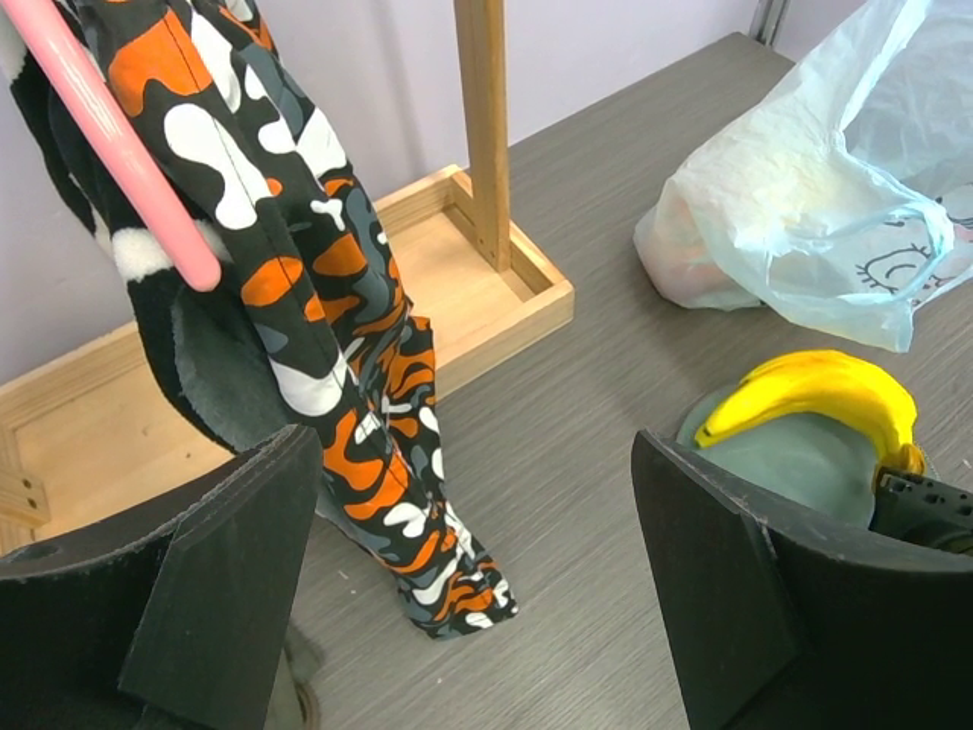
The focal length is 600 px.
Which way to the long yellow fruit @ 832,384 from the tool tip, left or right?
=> right
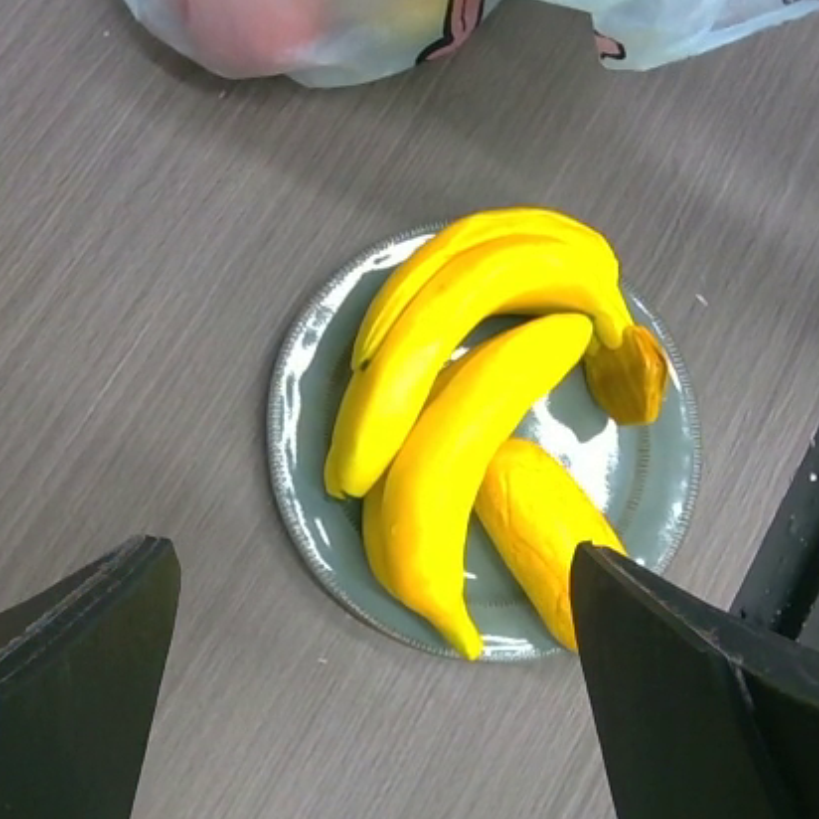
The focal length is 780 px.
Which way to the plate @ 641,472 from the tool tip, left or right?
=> right
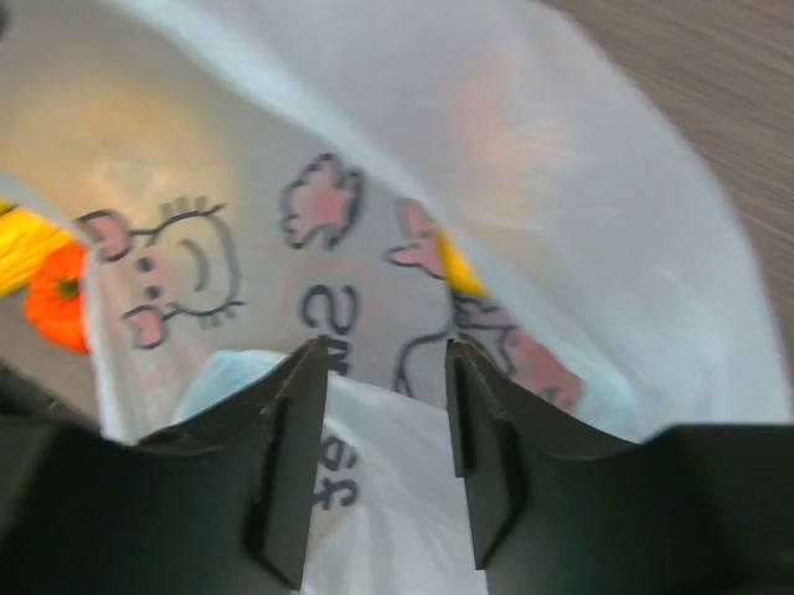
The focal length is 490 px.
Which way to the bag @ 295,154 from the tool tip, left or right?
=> left
